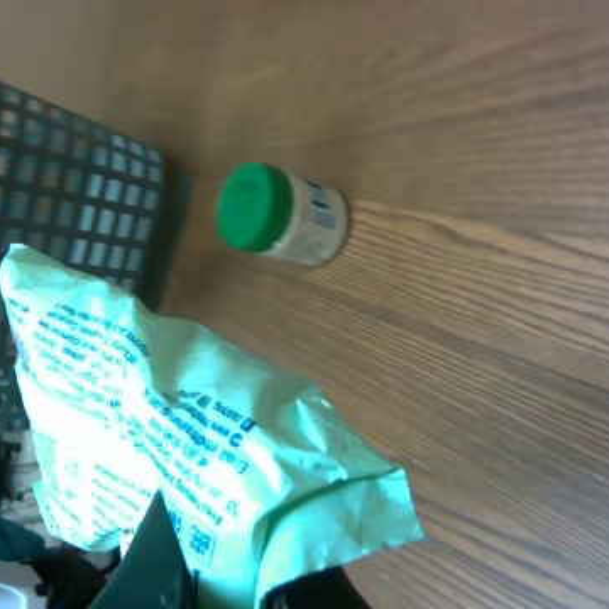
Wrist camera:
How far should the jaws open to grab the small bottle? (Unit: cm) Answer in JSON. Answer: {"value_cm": 6.0}
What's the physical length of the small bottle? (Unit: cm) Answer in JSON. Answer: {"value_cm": 9.9}
